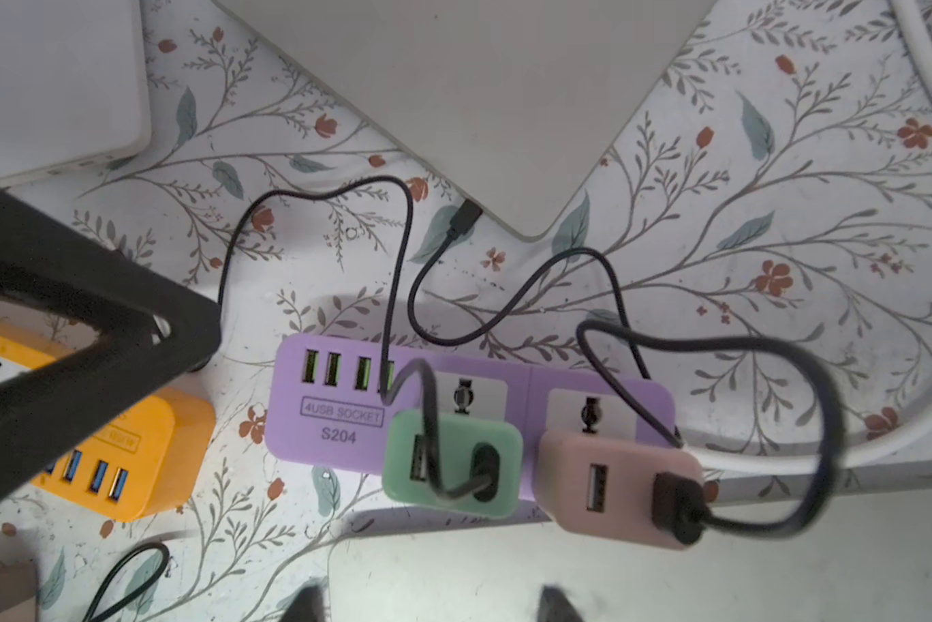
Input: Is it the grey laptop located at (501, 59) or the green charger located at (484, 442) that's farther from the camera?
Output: grey laptop
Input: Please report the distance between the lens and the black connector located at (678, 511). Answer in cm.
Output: 12
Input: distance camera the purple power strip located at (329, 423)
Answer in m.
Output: 0.18
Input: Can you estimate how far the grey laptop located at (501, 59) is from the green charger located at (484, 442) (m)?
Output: 0.17
